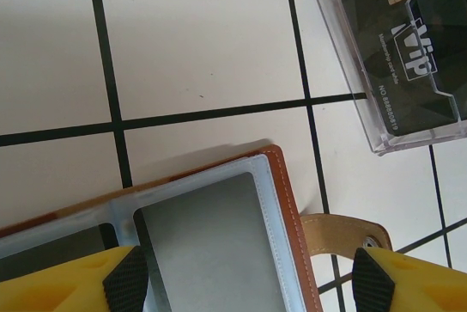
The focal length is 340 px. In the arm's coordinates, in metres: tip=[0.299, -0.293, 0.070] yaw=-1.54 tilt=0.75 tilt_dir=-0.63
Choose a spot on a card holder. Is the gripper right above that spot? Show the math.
Card holder: at (218, 229)
Going straight down, the gripper lands at: (188, 235)
Error right in the picture ≈ 0.013 m
Error up in the picture ≈ 0.003 m
Picture right, in the arm's axes = (cos(yaw), sin(yaw)) = (cos(-1.54), sin(-1.54)) = (0.031, -1.000)
Picture up, in the arm's axes = (-sin(yaw), cos(yaw)) = (1.000, 0.031)
Move = error right × picture right + error up × picture up = 0.013 × (0.031, -1.000) + 0.003 × (1.000, 0.031) = (0.003, -0.013) m
Target = tip + move = (0.299, -0.293) + (0.003, -0.013) = (0.302, -0.306) m
Distance to move = √(0.003² + (-0.013)²) = 0.013 m
Lined up (within 0.02 m)? 0.013 < 0.02, so yes
